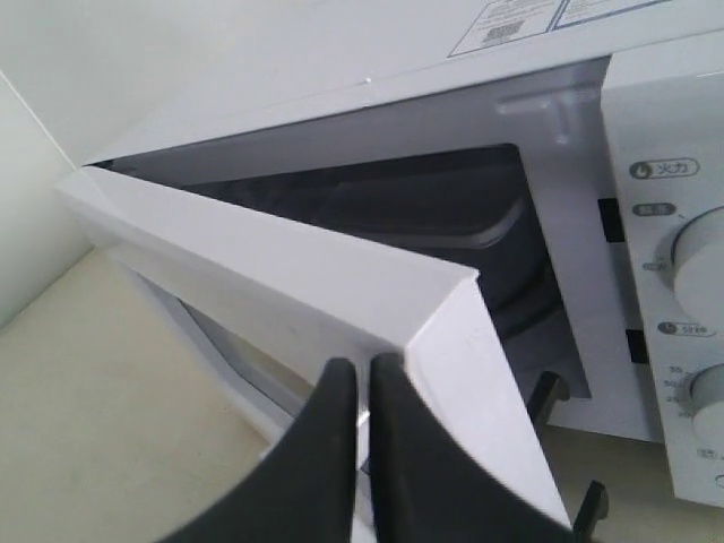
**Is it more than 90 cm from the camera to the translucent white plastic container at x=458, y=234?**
No.

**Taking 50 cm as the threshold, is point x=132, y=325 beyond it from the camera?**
Yes.

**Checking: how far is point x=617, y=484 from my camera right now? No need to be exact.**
34 cm.

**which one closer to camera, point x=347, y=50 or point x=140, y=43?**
Point x=347, y=50.

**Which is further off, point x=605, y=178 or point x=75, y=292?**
Point x=75, y=292.

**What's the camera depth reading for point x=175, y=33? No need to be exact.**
70 cm.

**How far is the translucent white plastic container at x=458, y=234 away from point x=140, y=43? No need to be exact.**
56 cm.

